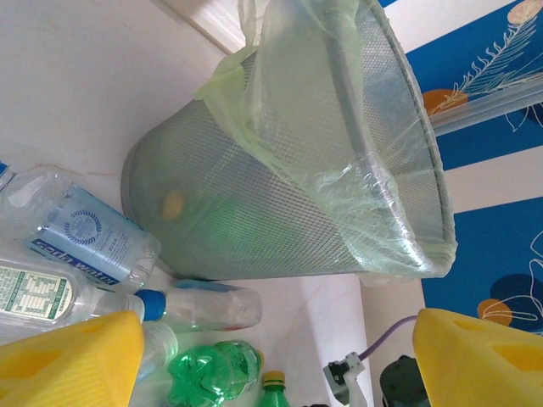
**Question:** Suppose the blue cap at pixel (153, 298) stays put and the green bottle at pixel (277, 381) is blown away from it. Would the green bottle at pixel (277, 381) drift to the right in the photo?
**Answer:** yes

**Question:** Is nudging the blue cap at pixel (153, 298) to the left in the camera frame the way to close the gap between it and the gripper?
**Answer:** no

